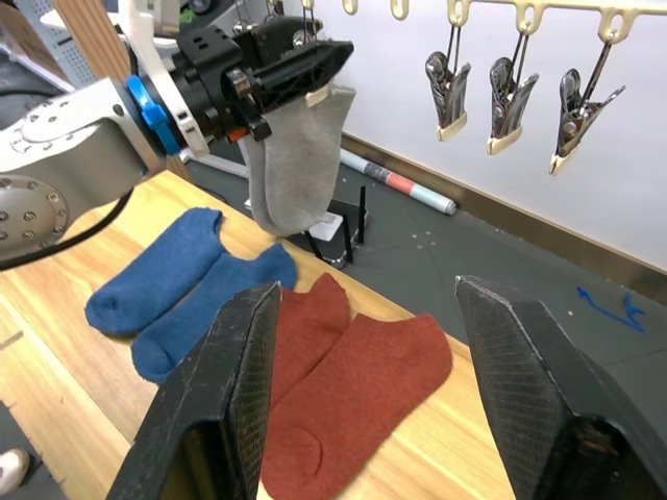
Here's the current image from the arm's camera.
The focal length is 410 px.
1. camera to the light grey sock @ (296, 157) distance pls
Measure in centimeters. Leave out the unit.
36.4
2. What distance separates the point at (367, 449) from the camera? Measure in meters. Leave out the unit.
0.306
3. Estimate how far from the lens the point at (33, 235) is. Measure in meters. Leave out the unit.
0.219
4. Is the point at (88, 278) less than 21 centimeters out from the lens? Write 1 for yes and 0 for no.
0
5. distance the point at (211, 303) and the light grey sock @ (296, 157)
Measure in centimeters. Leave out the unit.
16.9
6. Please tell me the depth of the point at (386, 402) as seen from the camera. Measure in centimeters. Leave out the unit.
32.9
